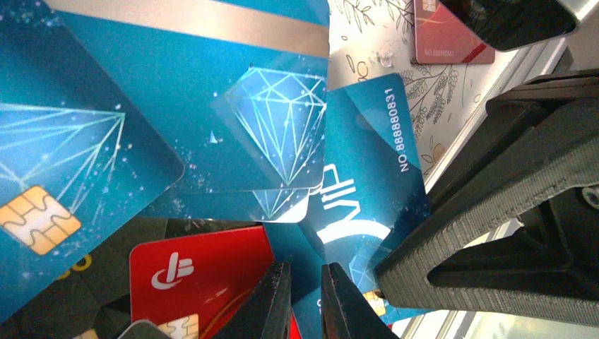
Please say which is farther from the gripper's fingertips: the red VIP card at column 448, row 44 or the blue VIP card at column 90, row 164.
red VIP card

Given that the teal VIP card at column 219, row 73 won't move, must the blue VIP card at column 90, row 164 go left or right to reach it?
right

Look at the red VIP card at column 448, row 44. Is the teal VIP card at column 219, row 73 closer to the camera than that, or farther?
closer

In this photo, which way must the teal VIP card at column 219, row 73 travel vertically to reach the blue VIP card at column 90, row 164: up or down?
down

